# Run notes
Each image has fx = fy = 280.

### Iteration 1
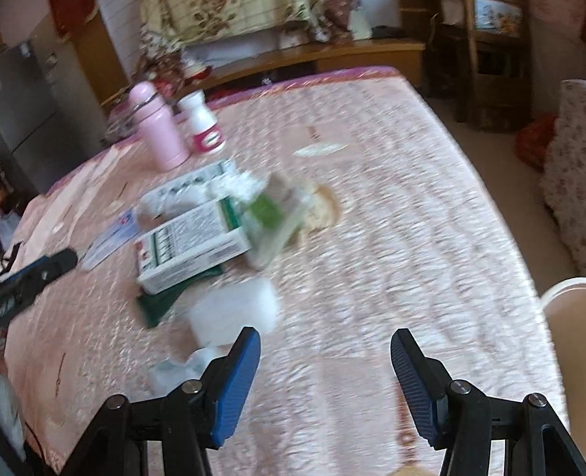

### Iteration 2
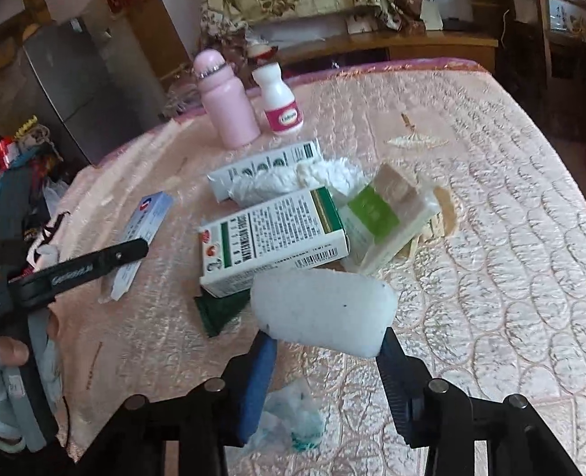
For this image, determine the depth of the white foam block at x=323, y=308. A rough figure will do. 0.09 meters
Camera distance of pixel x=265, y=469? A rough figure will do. 0.13 meters
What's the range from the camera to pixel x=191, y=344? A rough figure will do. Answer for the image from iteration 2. 0.21 meters
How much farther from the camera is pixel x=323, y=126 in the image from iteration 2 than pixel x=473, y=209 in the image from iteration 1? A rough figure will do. 0.16 meters
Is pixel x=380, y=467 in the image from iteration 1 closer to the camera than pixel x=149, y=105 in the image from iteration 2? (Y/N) Y
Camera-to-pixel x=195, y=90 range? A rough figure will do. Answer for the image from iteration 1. 1.30 meters
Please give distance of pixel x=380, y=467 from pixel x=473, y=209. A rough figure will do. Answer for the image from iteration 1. 0.24 meters
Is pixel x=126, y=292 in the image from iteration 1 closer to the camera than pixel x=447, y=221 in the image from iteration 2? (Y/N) N
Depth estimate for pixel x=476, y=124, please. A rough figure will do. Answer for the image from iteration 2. 0.28 meters
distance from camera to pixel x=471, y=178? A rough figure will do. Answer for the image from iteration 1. 0.26 meters
